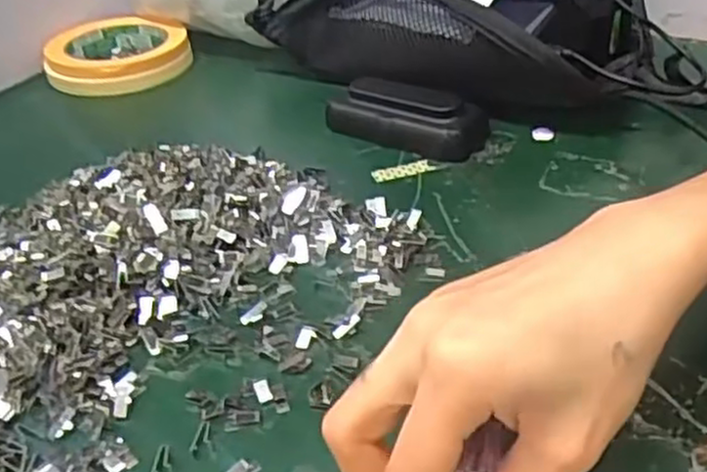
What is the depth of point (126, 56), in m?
0.584
